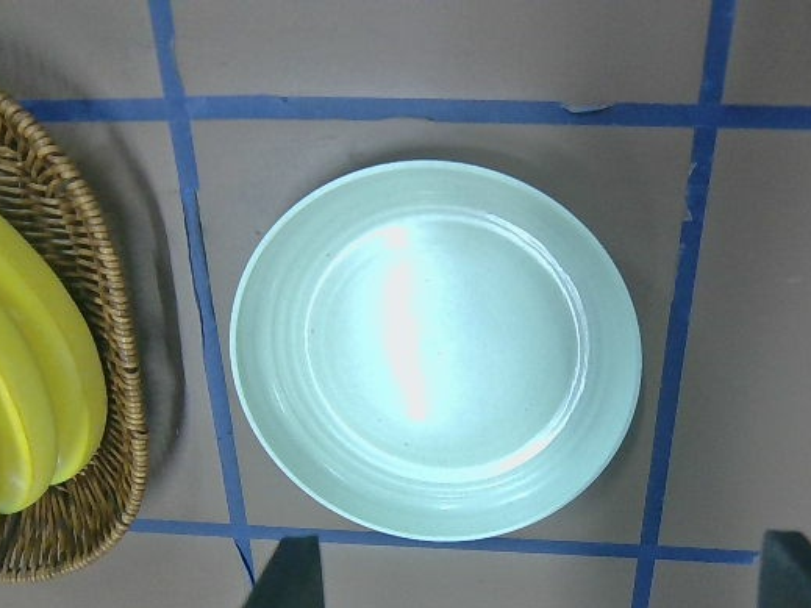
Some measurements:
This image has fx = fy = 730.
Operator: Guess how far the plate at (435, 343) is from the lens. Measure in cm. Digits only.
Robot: 36.3
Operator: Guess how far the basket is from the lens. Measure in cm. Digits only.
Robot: 34.0
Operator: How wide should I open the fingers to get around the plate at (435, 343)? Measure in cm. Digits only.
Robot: 19.6
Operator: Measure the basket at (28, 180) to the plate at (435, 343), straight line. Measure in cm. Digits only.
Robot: 20.4
